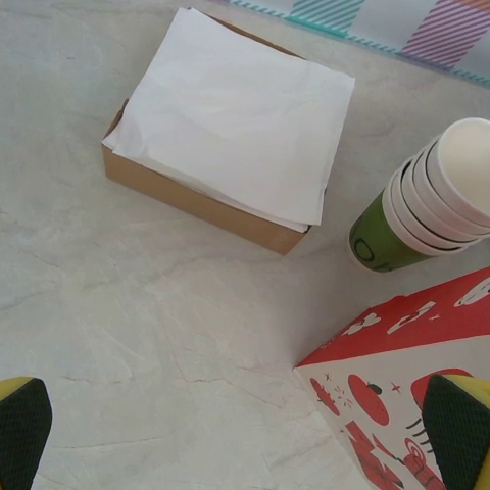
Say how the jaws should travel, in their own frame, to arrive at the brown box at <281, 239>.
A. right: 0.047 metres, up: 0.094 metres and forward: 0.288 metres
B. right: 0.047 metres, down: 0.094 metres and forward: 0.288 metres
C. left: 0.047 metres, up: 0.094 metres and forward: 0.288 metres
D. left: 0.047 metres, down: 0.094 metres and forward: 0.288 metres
B. right: 0.047 metres, down: 0.094 metres and forward: 0.288 metres
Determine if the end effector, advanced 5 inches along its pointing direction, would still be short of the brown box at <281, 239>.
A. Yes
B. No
A. Yes
